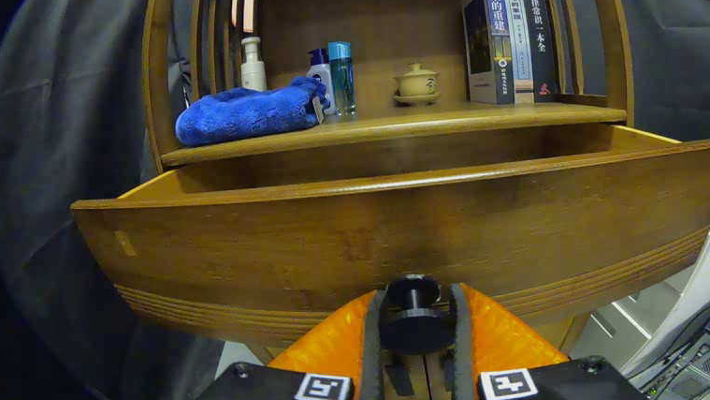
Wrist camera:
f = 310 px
- Compare the depth of the small lidded cup at pixel 415,81 and the blue towel at pixel 247,111. Which is farther?
= small lidded cup
- Can you tell if the white pump bottle at pixel 253,66 is more than 0.6 metres away from the camera?
= no
- Depth of pixel 350,253 from the viewer (meters)?
= 0.162
- From this vantage point, how far off is the cabinet at pixel 392,11 (meters)?
= 0.527
- How far does the camera sit from the countertop at pixel 411,123 (meters)?
= 0.285
- So which is further, pixel 367,3 or pixel 282,79?
= pixel 282,79
